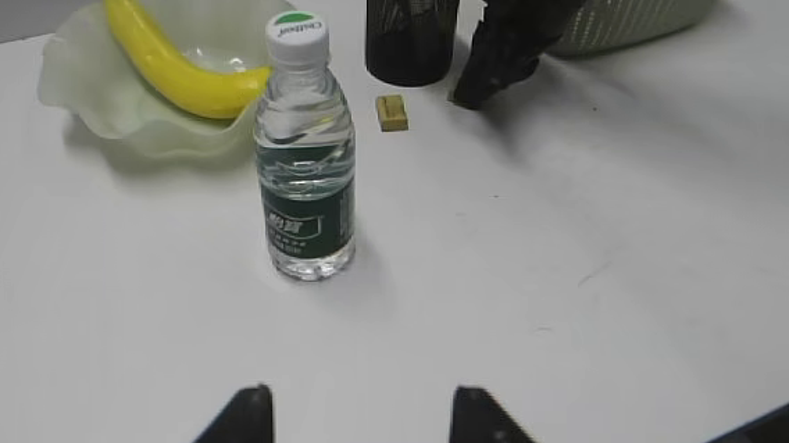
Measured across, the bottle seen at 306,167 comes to 5.6 cm.
